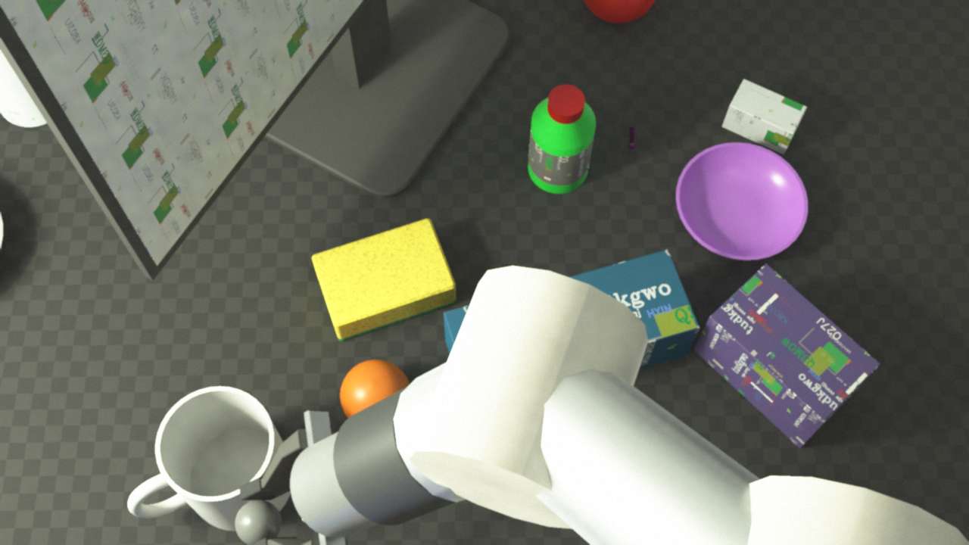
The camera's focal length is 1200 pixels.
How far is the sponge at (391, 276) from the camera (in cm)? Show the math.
True size ≈ 10.5 cm
Opposite edges: (325, 299), (445, 259)
Size in the image = √((445 - 325)² + (299 - 259)²) = 126 px
Distance = focal length × true size / size in the image = 1200 × 10.5 / 126 = 100.0 cm
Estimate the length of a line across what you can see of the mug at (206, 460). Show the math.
True size ≈ 9.1 cm
Opposite edges: (184, 504), (243, 391)
Size in the image = √((243 - 184)² + (504 - 391)²) = 127 px
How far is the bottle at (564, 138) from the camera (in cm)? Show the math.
True size ≈ 5.1 cm
Opposite edges: (531, 136), (592, 141)
Size in the image = √((592 - 531)² + (141 - 136)²) = 61 px
Distance = focal length × true size / size in the image = 1200 × 5.1 / 61 = 100.3 cm
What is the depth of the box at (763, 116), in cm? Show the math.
True size ≈ 6.1 cm
Opposite edges: (732, 102), (795, 130)
Size in the image = √((795 - 732)² + (130 - 102)²) = 69 px
Distance = focal length × true size / size in the image = 1200 × 6.1 / 69 = 106.1 cm
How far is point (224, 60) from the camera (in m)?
0.828
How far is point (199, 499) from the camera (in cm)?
85.5
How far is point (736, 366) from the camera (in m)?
0.966
